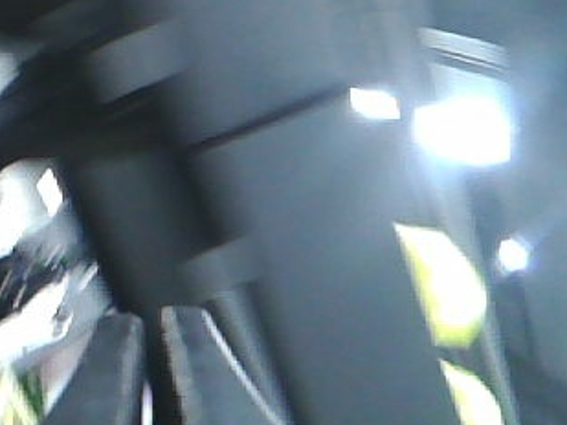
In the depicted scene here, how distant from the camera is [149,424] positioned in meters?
0.10

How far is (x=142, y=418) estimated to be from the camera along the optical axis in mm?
92

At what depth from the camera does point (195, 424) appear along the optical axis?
0.09 m

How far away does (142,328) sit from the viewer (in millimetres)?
111

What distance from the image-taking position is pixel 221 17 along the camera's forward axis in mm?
281

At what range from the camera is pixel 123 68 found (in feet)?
0.96

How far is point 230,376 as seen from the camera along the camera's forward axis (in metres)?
0.10

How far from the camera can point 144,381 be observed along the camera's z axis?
100 millimetres
